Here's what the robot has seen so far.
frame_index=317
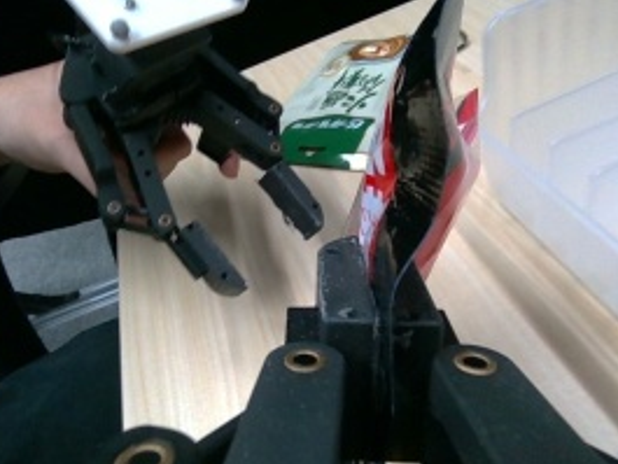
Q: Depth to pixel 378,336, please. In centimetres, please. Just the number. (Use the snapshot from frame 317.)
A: 7.5
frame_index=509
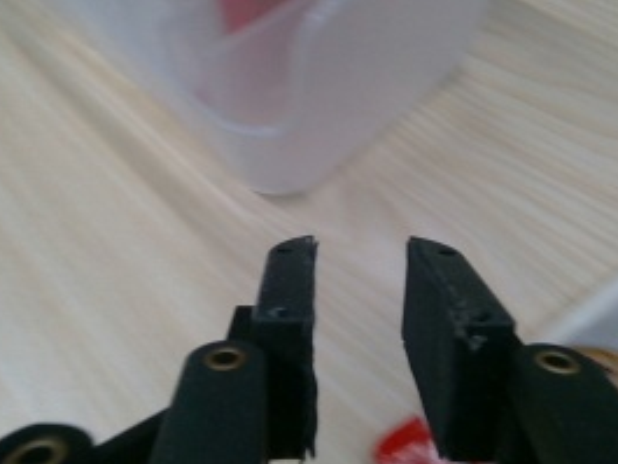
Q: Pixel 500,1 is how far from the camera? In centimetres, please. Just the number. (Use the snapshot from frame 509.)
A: 26.9
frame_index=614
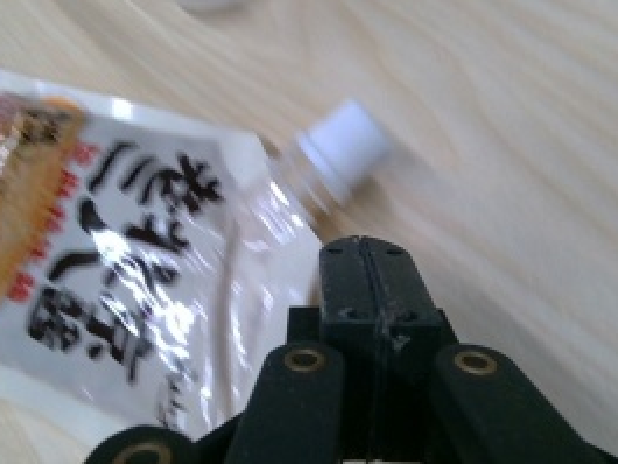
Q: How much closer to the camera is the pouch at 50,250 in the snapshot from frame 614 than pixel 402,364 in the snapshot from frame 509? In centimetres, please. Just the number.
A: 2.9
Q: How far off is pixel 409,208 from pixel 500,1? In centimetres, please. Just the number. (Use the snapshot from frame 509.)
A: 14.2
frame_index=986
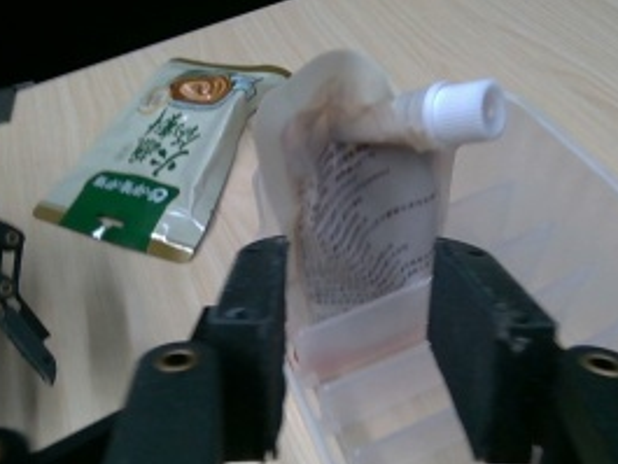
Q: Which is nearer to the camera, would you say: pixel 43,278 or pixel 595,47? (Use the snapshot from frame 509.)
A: pixel 43,278
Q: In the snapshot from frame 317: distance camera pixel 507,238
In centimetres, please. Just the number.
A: 26.3
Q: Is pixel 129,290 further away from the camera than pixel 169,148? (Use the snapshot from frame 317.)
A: yes
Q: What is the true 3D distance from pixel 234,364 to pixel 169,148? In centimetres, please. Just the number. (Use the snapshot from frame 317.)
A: 12.0
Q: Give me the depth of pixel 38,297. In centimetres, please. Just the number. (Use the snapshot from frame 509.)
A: 19.8
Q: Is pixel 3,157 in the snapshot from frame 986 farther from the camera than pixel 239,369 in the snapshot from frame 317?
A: yes
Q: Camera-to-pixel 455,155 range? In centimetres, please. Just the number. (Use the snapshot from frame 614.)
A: 14.0
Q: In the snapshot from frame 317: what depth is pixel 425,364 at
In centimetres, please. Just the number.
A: 7.5
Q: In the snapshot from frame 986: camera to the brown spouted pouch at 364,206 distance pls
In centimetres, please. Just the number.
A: 17.4
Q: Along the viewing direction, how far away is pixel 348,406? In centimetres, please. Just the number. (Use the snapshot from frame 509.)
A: 17.0
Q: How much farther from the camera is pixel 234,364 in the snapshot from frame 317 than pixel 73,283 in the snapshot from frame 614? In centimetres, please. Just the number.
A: 11.2
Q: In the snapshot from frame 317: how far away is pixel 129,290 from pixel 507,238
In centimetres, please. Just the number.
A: 22.3
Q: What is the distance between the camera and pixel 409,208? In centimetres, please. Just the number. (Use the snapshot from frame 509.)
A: 20.8
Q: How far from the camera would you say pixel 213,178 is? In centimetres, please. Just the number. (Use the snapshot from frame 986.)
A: 33.6
